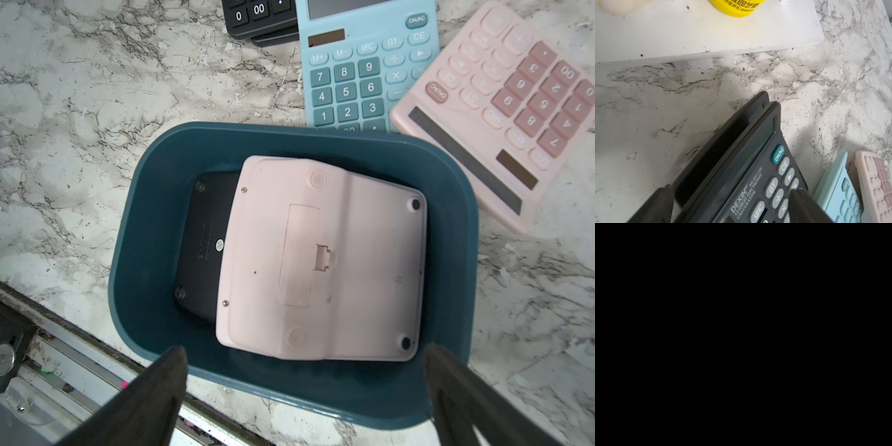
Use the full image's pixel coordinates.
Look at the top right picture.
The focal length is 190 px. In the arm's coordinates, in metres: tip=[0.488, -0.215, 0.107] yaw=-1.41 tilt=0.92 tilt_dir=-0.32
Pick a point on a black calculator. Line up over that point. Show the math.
Black calculator: at (749, 181)
Going straight down, the gripper lands at: (715, 192)
Offset right in the picture ~ 0.035 m
Offset up in the picture ~ 0.002 m
Picture right, in the arm's axes = (cos(yaw), sin(yaw)) = (cos(-1.41), sin(-1.41)) = (0.160, -0.987)
Picture up, in the arm's axes = (-sin(yaw), cos(yaw)) = (0.987, 0.160)
Move = offset right * picture right + offset up * picture up = 0.035 * (0.160, -0.987) + 0.002 * (0.987, 0.160) = (0.008, -0.034) m
New position = tip + move = (0.488, -0.215) + (0.008, -0.034) = (0.496, -0.249) m
Length of the move = sqrt(0.008**2 + (-0.034)**2) = 0.035 m
Lined up already (within 0.02 m)? 0.035 >= 0.02, so no
